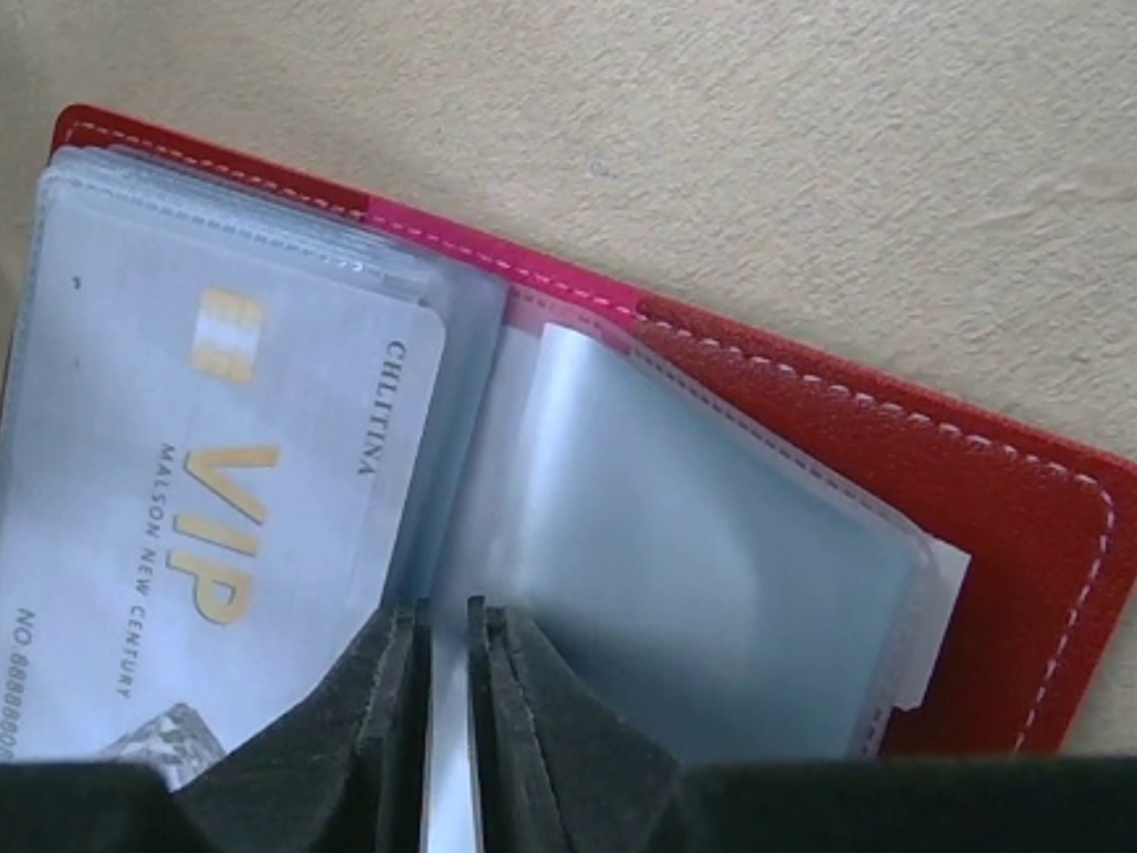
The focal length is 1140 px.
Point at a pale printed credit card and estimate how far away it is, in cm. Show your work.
Position in the image: (219, 392)
Edges: (165, 715), (246, 244)
Size in pixels = √((246 − 165)² + (715 − 244)²) = 478 px
True size ≈ 6.6 cm
Depth = focal length × true size / size in pixels = 1140 × 6.6 / 478 = 15.7 cm
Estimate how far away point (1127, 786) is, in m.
0.03
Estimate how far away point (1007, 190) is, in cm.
11.9
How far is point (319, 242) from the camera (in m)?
0.14
